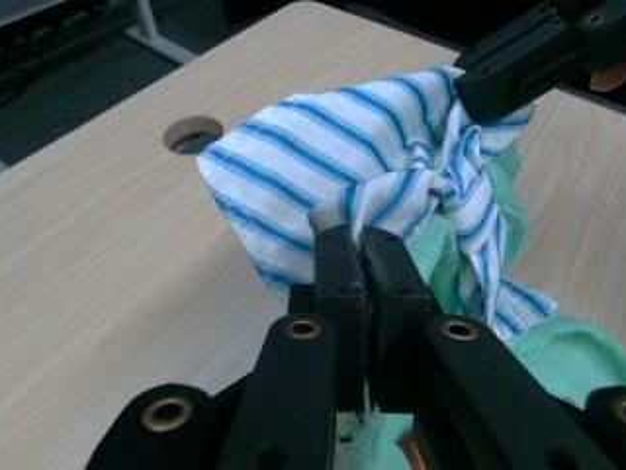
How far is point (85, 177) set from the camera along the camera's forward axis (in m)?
0.325

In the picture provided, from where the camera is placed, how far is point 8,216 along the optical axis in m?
0.301

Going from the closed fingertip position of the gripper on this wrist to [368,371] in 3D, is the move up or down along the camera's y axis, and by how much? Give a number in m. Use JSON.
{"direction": "down", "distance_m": 0.018}

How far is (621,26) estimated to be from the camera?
0.133 meters

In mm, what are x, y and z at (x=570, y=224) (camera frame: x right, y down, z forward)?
(182, -8, 297)

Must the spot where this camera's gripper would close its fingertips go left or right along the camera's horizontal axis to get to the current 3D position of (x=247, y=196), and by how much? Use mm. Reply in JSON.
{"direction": "left", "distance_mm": 27}

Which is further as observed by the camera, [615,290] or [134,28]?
[134,28]

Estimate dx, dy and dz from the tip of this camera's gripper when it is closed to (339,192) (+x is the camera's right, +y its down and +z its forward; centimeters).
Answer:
(-0.4, -1.9, 0.2)

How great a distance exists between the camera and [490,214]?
137 millimetres

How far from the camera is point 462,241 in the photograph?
0.133 metres

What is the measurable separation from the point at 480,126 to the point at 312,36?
1.106ft

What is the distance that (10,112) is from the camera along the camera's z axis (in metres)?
1.482

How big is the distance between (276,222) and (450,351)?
6.0cm

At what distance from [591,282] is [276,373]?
0.277 metres

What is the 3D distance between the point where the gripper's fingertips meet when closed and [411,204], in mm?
23

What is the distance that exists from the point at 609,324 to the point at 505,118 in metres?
0.168

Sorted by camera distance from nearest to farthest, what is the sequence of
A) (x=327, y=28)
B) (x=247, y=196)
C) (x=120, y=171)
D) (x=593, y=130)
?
(x=247, y=196)
(x=120, y=171)
(x=593, y=130)
(x=327, y=28)

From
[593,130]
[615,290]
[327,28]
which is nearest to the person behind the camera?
[615,290]

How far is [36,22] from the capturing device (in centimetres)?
172.4

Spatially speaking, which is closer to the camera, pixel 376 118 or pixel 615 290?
pixel 376 118

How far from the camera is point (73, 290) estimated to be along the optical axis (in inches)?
10.42

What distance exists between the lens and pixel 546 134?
354 mm

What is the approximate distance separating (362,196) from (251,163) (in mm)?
30

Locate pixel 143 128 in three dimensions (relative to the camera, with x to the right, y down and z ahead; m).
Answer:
(-0.143, -0.090, 0.359)

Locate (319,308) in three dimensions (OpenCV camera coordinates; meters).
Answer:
(0.001, 0.013, 0.077)

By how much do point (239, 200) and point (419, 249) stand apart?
0.055 m

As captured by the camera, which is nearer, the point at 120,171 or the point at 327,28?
the point at 120,171
